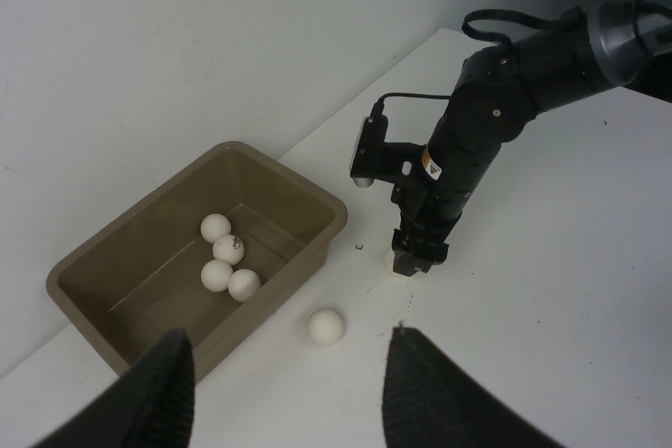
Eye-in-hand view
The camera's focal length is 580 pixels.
- If a tool must reach the plain off-white ball near (326,326) from the side not facing the table tennis ball near (217,270), is that right or left, from the camera's view?
- right
- Were this image turned on its side counterclockwise, would the table tennis ball near (217,270) be shown below or above the plain off-white ball near (326,326)?
- below
